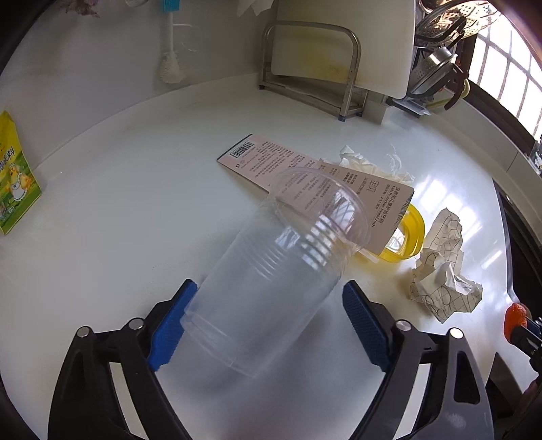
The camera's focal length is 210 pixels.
the surface at (318, 392) range from camera: 9.0 centimeters
depth excess of the surface at (267, 69) over the surface at (190, 393): 27.1 centimeters
the surface at (171, 62) farther than the surface at (167, 189) by: 5.3 centimeters
real distance the surface at (171, 62) to the surface at (318, 392): 43.8 centimeters
range to the surface at (209, 383): 8.9 centimeters
